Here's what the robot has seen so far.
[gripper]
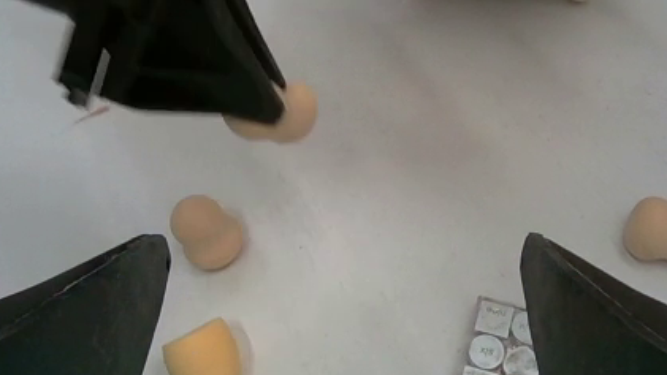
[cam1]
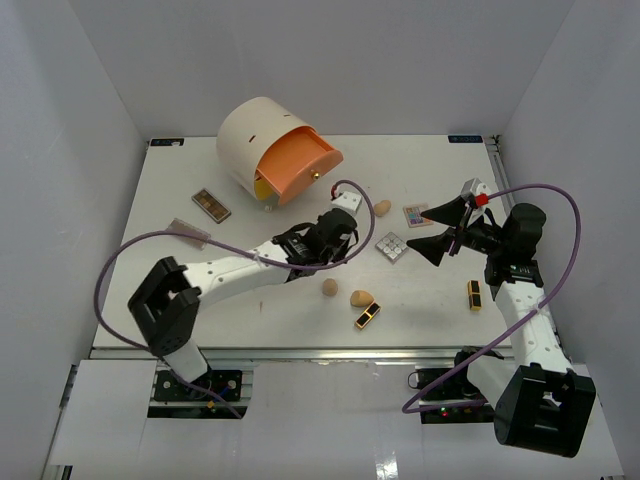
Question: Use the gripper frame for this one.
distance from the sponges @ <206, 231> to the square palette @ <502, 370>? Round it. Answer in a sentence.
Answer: The estimated distance from the square palette @ <502, 370> to the sponges @ <206, 231> is 19 cm.

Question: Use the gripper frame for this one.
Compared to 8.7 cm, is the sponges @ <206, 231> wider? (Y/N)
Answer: N

